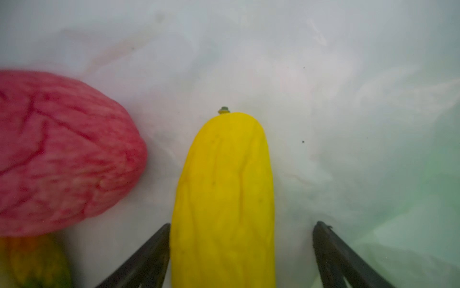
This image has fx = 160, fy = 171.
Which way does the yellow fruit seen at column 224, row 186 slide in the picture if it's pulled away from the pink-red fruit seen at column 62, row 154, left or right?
Right
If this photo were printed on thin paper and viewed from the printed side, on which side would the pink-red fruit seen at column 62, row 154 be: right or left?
Left
